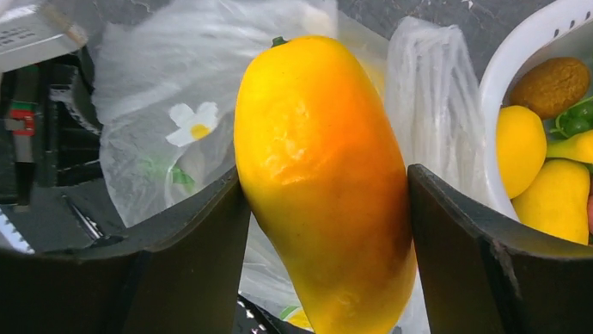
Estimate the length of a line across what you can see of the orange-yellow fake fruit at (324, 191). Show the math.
Real size ≈ 5.4 cm
Endpoints: (255, 217), (403, 163)
Size in the image = sqrt((403 - 255)^2 + (217 - 163)^2) = 158 px
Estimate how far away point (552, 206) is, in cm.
30.4
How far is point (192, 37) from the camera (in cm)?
19.1
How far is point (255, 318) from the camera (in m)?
0.347
